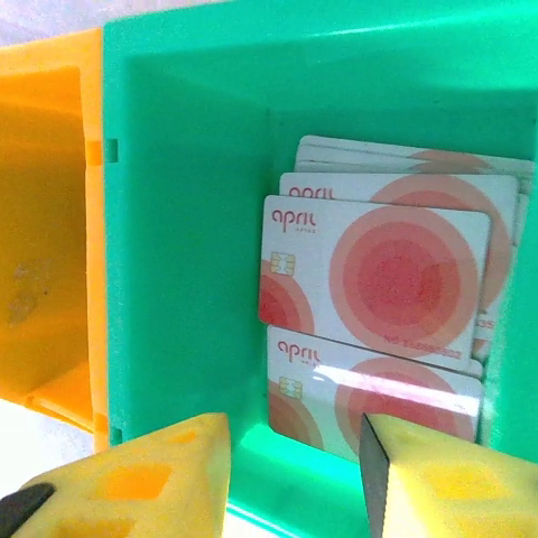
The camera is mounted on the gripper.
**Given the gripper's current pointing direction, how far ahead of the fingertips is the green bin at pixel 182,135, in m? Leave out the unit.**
0.077

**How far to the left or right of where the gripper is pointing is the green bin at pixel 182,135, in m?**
0.036 to the left

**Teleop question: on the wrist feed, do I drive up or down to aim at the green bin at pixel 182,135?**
up

